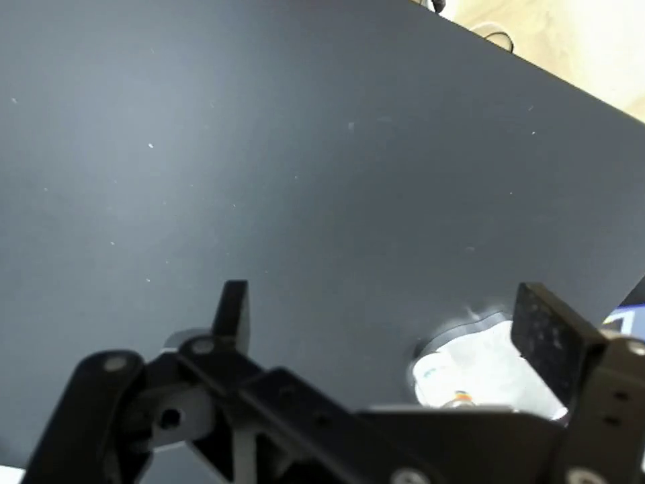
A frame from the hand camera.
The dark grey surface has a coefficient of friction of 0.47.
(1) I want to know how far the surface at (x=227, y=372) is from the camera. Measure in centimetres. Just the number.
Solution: 10.4
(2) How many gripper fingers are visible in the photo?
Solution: Two gripper fingers are visible.
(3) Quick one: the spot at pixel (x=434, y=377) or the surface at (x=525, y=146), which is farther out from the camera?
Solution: spot at pixel (x=434, y=377)
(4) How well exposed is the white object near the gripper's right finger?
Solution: Overexposed, with washed-out detail
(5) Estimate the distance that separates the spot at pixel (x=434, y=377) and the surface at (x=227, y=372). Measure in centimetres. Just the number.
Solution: 57.5
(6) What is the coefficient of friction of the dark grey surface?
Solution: The coefficient of friction of the dark grey surface is 0.47.
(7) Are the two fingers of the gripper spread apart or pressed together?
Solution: Spread apart
